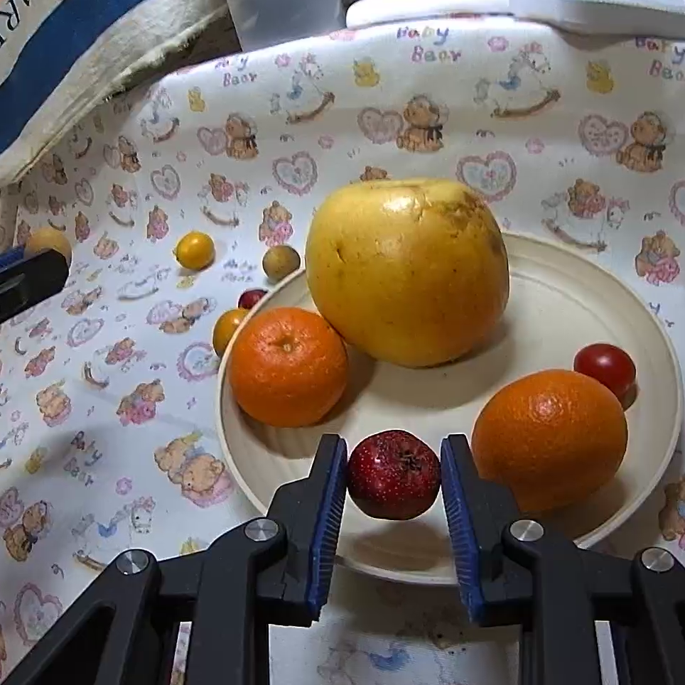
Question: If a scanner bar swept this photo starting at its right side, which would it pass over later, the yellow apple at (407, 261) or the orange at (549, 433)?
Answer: the yellow apple

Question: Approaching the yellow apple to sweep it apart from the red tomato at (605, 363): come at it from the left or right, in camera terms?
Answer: right

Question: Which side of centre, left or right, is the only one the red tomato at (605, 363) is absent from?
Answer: left

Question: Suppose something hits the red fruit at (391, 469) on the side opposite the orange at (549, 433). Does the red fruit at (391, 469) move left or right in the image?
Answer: right

